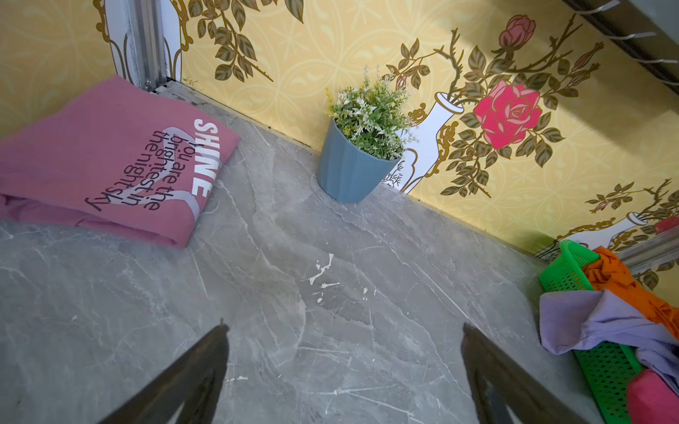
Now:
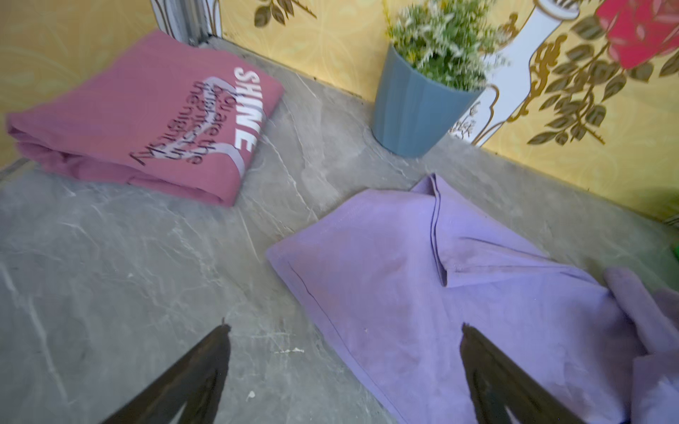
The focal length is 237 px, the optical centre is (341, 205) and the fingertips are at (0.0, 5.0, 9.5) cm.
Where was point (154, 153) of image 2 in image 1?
[110, 199]
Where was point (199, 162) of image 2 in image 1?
[156, 208]
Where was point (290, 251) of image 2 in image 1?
[239, 288]
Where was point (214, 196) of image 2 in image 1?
[168, 239]
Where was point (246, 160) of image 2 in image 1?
[201, 205]
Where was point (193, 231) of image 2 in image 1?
[144, 272]
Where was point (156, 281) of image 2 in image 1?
[103, 322]
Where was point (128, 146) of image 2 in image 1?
[84, 192]
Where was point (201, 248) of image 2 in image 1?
[151, 288]
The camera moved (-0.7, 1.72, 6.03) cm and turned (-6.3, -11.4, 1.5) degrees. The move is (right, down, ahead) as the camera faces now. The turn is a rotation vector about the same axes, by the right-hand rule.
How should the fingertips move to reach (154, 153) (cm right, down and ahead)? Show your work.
Match in image 1: (110, 199)
Lens distortion: small
With the camera's turn undone = (110, 199) rotated by (6.3, 11.4, -1.5) degrees = (186, 180)
Disparity in x = 186 - 154 = 32 px
Pixels from centre = 186 - 341 = -155 px
Depth = (focal length * move right - pixels from centre * move ahead) / disparity = (237 * (-0.7) - (-155) * 6.03) / 32 = (-165.9 - (-934.65)) / 32 = 768.75 / 32 = 24.0 cm
Right of the camera: about -19.0 cm
Down from the camera: about -4.9 cm
Offset = (right, down, depth) - fingertips = (-19.0, -4.9, 24.0) - (0.0, 5.0, 9.5) = (-19.0, -9.9, 14.5) cm
Between the fingers? no
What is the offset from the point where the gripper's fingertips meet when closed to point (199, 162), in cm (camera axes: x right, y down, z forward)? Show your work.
Match in image 1: (156, 208)
Lens distortion: small, but non-square pixels can throw off triangulation
Depth by eye: about 23.9 cm
Right of the camera: about -14.4 cm
Down from the camera: about -4.1 cm
Offset = (right, down, depth) - fingertips = (-14.4, -4.1, 23.9) - (0.0, 5.0, 9.5) = (-14.4, -9.1, 14.4) cm
Between the fingers? no
